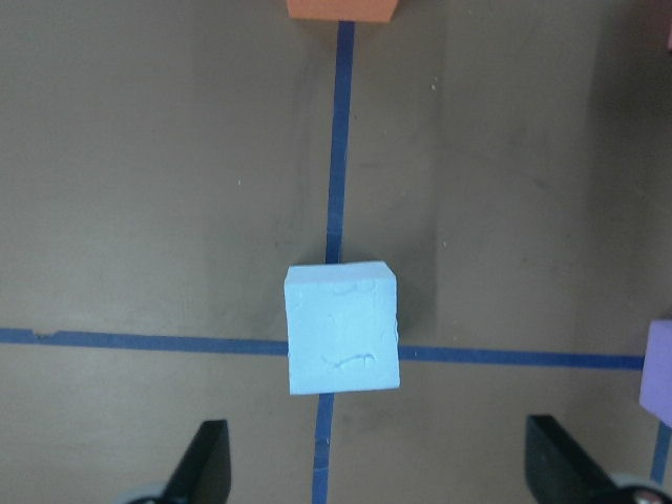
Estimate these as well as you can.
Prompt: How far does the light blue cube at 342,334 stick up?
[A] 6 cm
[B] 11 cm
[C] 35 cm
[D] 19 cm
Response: [A] 6 cm

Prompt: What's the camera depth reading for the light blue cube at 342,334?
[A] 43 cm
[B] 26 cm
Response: [B] 26 cm

